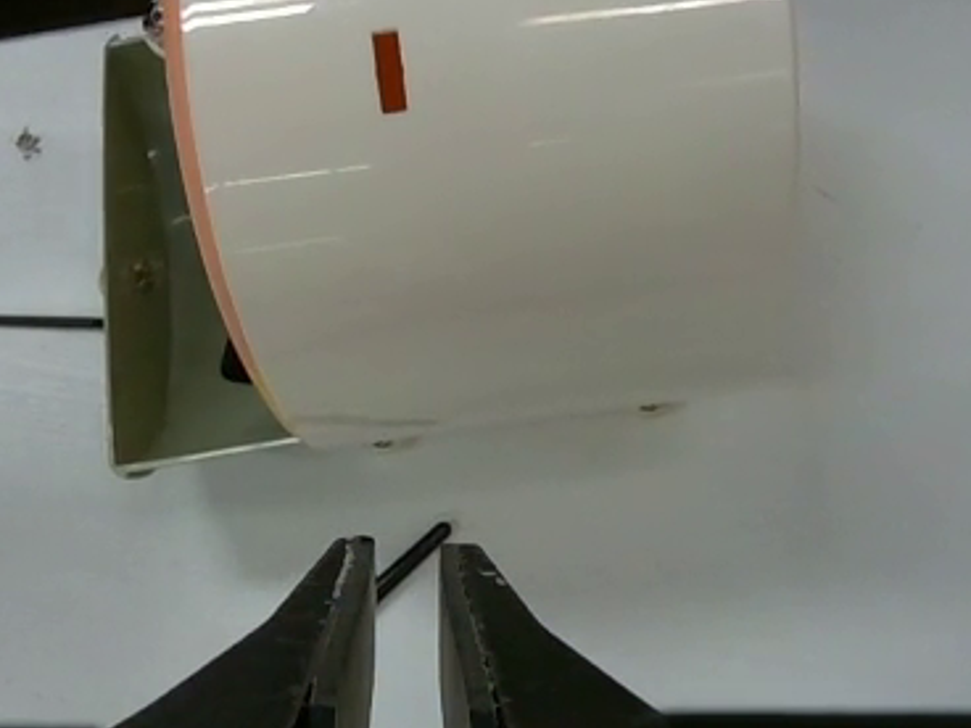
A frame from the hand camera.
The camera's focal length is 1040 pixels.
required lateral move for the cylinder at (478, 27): right
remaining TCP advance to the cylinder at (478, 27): 18 cm
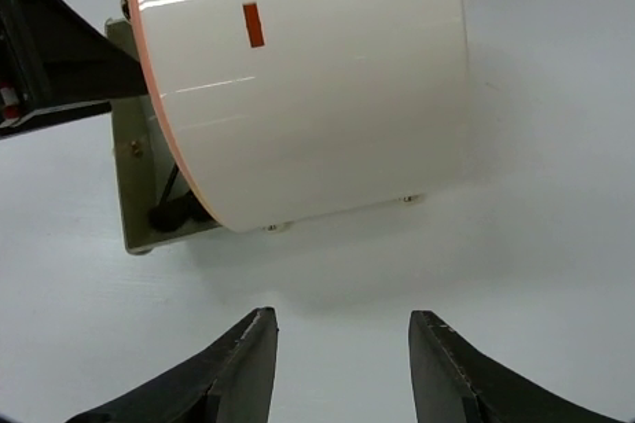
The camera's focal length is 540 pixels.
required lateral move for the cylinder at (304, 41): left
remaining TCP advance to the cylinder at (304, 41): 18 cm
